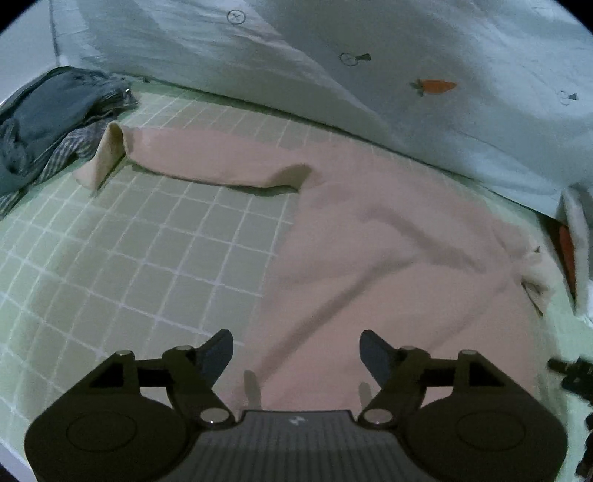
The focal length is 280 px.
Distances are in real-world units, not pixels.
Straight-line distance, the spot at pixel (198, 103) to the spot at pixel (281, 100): 155 mm.
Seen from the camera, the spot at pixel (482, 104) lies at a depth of 321 mm.
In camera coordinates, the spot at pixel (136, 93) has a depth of 416 mm.
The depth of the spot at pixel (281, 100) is 411 mm.
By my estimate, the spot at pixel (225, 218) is 280 mm from the camera.
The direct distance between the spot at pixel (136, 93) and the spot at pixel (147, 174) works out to 315 mm.
